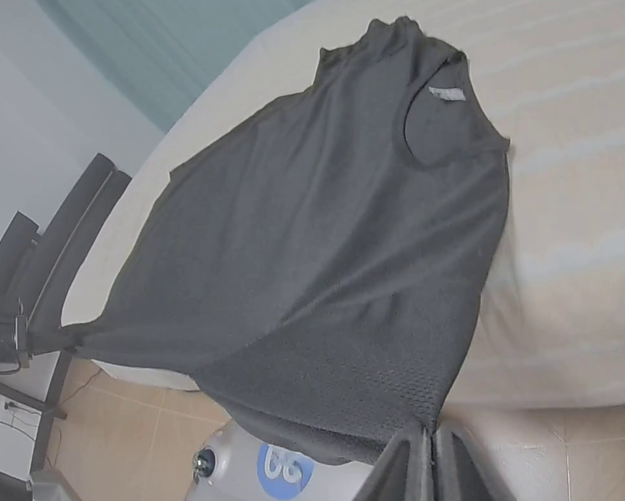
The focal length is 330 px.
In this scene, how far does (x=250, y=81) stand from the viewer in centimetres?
83.8

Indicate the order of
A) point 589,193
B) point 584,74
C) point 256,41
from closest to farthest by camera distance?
point 589,193, point 584,74, point 256,41

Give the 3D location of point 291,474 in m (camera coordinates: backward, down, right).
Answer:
(-0.361, 0.261, -0.040)

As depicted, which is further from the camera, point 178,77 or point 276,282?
point 178,77

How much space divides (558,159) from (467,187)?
0.220 feet

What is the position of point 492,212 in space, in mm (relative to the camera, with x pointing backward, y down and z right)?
(-177, -23, 105)

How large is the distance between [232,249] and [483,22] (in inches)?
15.73

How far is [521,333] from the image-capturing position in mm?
172

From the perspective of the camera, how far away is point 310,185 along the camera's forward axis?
0.316m

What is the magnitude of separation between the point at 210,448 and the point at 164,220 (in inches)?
13.90

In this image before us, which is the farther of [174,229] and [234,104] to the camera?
[234,104]

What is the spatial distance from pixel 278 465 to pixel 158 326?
0.215 m

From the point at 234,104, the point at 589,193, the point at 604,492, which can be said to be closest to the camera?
the point at 589,193

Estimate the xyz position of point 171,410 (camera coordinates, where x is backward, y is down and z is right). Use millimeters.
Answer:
(-1039, 500, -481)

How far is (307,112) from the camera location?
442 mm

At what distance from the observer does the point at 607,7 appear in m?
0.215

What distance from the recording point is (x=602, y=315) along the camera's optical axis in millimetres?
137

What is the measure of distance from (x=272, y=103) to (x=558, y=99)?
0.455 meters

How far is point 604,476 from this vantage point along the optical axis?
28.9cm

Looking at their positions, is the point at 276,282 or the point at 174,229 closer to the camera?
the point at 276,282

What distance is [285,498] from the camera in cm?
34.9

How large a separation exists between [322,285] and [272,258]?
0.078 metres

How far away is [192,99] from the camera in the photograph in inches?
92.19
